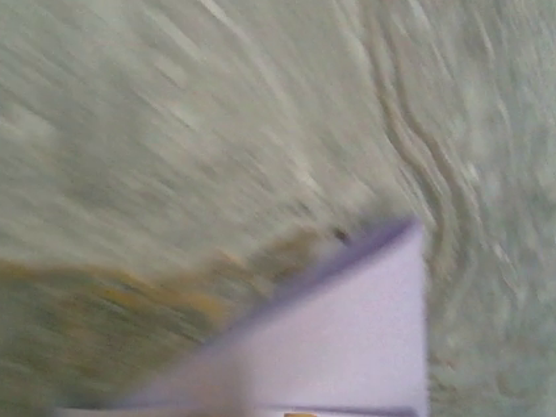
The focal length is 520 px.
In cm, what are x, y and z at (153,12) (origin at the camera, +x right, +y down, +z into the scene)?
(-1.7, -2.6, 7.0)

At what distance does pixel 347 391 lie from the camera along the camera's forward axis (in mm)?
118

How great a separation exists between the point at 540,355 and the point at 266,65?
0.585 ft

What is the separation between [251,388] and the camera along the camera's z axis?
0.314 feet

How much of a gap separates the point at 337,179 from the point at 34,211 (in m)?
0.06

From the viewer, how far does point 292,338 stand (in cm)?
10.1

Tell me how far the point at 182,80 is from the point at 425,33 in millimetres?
62

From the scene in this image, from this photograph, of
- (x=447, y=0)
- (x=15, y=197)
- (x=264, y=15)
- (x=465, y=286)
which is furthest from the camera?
(x=465, y=286)

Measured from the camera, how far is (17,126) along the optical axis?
0.198 ft

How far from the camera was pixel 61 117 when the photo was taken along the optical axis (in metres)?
0.06

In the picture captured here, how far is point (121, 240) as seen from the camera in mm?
72

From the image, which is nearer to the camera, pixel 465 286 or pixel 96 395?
pixel 96 395

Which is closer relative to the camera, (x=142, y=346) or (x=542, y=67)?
(x=142, y=346)

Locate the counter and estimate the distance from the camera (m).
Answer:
(75, 129), 0.065 m

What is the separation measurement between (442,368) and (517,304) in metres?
0.05

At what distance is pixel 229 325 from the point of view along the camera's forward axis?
8.9cm

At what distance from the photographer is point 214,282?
0.09m

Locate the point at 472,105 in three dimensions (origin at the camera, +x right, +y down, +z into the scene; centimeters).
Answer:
(4.8, -2.5, 13.3)
